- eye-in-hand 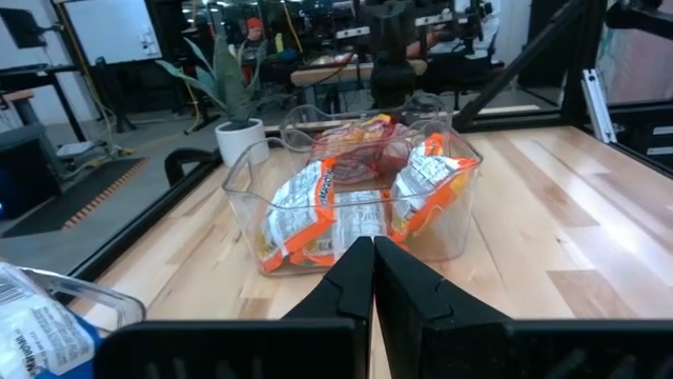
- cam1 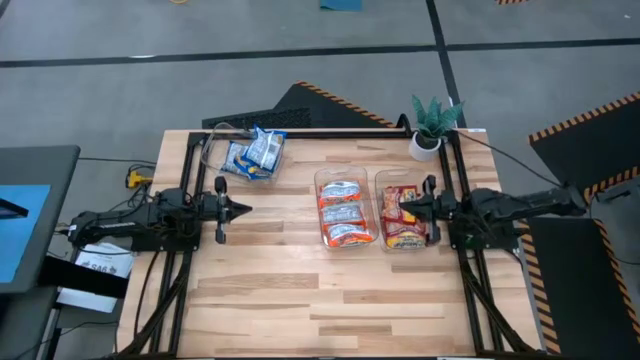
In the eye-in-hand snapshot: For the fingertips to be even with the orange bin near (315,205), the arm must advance 235 millimetres.
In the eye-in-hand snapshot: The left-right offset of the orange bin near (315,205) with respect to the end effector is 37 millimetres to the left.
